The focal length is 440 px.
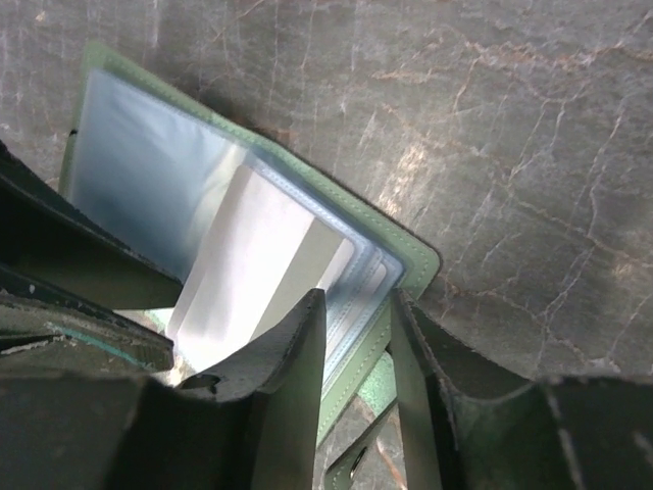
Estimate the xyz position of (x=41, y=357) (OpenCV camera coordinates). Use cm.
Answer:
(-9.1, 3.6, 14.8)

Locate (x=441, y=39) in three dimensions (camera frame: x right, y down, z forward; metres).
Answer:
(0.036, -0.065, 0.136)

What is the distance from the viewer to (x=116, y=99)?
0.644ft

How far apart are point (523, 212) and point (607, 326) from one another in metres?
0.041

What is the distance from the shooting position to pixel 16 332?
14.1 cm

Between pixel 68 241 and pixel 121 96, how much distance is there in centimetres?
6.8

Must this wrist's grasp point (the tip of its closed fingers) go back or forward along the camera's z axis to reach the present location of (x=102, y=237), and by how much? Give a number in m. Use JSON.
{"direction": "forward", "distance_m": 0.022}

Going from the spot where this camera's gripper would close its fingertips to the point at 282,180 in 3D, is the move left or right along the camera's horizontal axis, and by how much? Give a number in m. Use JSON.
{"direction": "left", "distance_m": 0.027}

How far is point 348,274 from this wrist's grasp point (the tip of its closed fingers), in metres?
0.010

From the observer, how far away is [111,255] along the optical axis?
17.4 centimetres

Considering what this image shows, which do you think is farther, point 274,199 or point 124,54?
point 124,54

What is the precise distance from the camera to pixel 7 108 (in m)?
0.254

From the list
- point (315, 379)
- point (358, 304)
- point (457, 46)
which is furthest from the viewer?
point (358, 304)

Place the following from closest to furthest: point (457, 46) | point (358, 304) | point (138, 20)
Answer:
point (457, 46) → point (358, 304) → point (138, 20)

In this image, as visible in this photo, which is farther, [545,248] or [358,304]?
[358,304]

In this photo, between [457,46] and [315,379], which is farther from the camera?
[457,46]

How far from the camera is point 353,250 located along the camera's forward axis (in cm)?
15.3

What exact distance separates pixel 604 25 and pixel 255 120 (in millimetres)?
120

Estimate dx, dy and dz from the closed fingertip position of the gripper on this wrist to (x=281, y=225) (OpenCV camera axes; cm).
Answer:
(-2.7, -2.5, 1.4)

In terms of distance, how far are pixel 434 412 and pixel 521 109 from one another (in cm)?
10.2

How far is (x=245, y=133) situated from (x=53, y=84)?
4.94 inches

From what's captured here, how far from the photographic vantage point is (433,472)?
0.207 ft

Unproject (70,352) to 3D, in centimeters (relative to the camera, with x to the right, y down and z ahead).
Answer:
(-8.3, 3.5, 15.0)

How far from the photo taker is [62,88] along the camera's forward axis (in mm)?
228

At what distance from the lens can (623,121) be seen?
0.114m

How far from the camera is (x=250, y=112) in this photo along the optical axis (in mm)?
175
